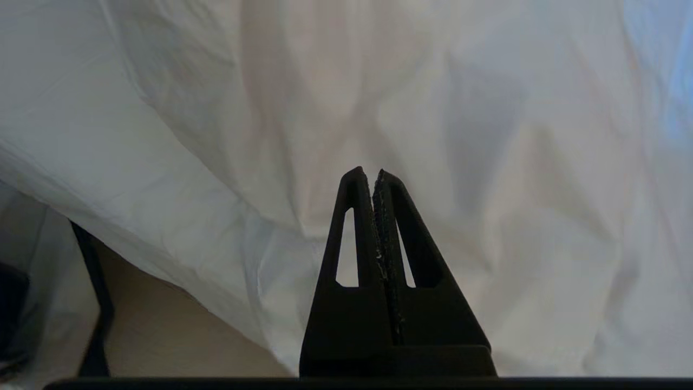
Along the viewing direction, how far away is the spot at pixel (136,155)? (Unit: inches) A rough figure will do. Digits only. 10
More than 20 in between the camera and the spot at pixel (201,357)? Yes
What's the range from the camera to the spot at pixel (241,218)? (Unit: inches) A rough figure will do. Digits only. 11
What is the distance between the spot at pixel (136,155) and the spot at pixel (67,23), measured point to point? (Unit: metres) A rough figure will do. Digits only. 0.10
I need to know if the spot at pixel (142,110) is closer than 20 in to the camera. Yes
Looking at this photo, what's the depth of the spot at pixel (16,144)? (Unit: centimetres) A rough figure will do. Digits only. 25
